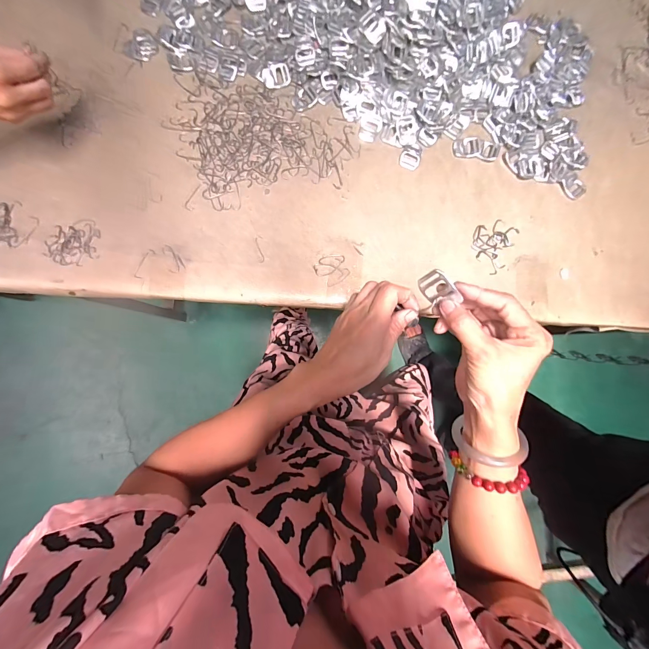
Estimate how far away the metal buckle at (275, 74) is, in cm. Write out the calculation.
Edges: (255, 77), (290, 77)
Real size ~ 5.1 cm
Size in pixels = 290 - 255 = 35 px
Focal length ~ 320 px
Distance from the camera = focal length * real size / size in pixels = 320 * 5.1 / 35 = 46.6 cm
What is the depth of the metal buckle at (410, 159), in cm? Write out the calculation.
Edges: (399, 159), (420, 159)
Real size ~ 3.2 cm
Size in pixels = 420 - 399 = 21 px
Distance from the camera = focal length * real size / size in pixels = 320 * 3.2 / 21 = 48.8 cm
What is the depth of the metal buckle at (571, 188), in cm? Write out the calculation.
Edges: (563, 178), (578, 199)
Real size ~ 3.8 cm
Size in pixels = sqrt((578 - 563)**2 + (199 - 178)**2) = 26 px
Distance from the camera = focal length * real size / size in pixels = 320 * 3.8 / 26 = 46.8 cm
